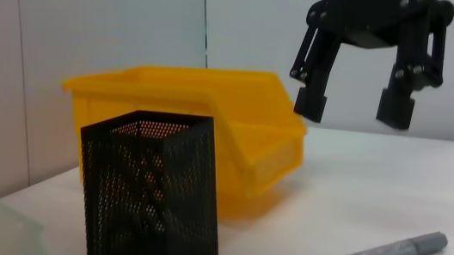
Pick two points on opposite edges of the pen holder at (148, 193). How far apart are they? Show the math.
Actual size ≈ 9.7 cm
Edge pixels: (83, 191), (215, 186)
Apparent size = √((215 − 83)² + (191 − 186)²) = 132 px
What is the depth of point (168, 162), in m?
0.342
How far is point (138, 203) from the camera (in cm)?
35.1
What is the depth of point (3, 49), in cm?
56.2
